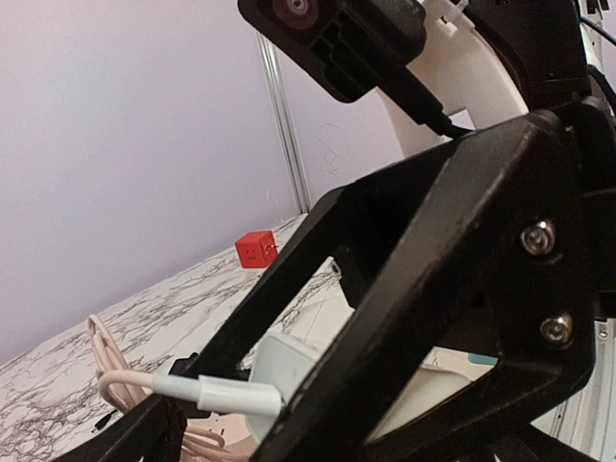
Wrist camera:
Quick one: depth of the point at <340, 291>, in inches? The distance from the camera to the point at <340, 291> is 19.3 in.
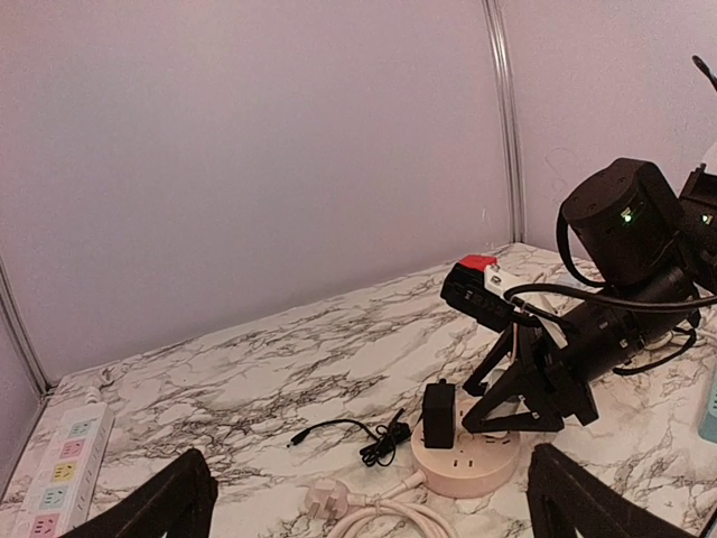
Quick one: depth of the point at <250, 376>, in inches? The distance from the camera to the point at <250, 376> is 20.4 in.
